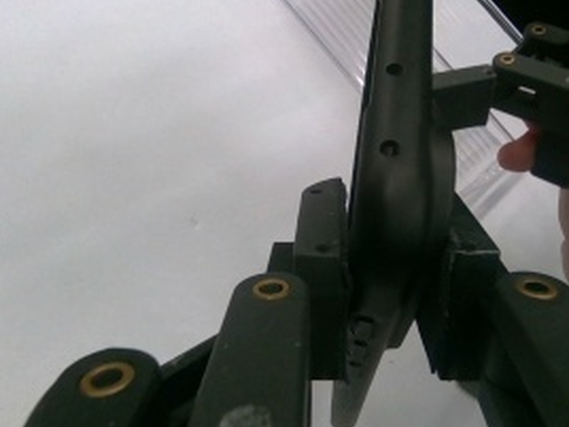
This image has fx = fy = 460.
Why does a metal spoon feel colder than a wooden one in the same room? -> Metal conducts heat away from your skin faster than wood does.
What distance separates the surface at [361, 379] from the camera? -> 11.7 centimeters
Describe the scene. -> Dark gripper jaws with brass-colored rings at their joints hold a slim black object over a pale surface. Another dark jointed mechanism touches the object from the right, with part of a hand beside it. A clear, ribbed sheet-like item lies behind.
Could you tell me how far apart the point @ [395, 158] and the surface at [240, 13] really are? -> 29.9 centimeters
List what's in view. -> Gripper jaws, black object, second jointed mechanism, part of a hand, clear ribbed item, pale surface
Let me know the depth of the surface at [66, 173]. -> 25.0 centimeters
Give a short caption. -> Gripper jaws holding a black object
